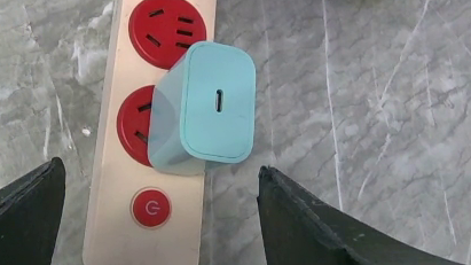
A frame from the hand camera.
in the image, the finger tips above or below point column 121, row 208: Above.
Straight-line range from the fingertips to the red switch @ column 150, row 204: 4.0 cm.
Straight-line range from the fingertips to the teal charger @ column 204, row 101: 2.9 cm.
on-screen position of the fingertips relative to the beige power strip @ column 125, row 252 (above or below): Above.
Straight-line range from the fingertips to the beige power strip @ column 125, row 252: 5.1 cm.
